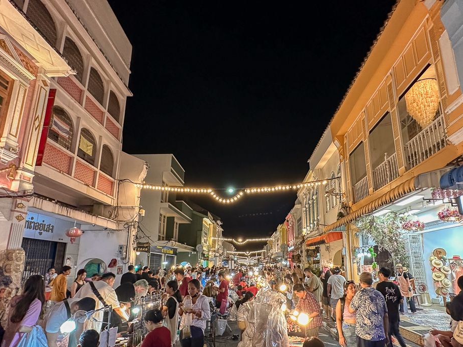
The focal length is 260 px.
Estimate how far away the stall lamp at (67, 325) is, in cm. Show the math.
Edges: (59, 327), (76, 327)
True size ~ 28.0 cm
Apparent size = 76 - 59 = 17 px
Distance = focal length * true size / apparent size = 260 * 28.0 / 17 = 428.2 cm
